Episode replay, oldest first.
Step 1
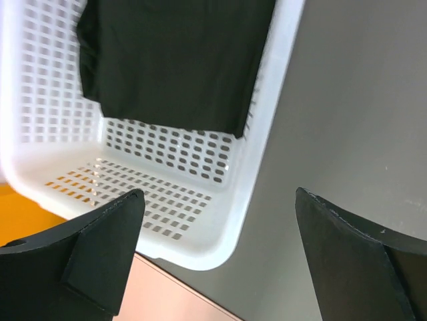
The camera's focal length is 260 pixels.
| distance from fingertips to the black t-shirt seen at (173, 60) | 0.18 metres |
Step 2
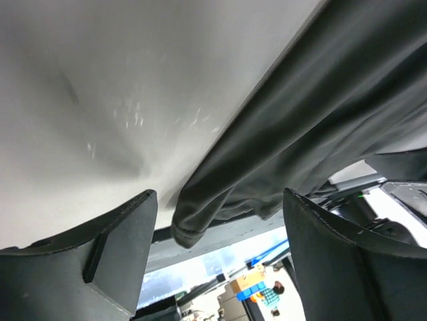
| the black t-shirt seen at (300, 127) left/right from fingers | 0.05 metres right |
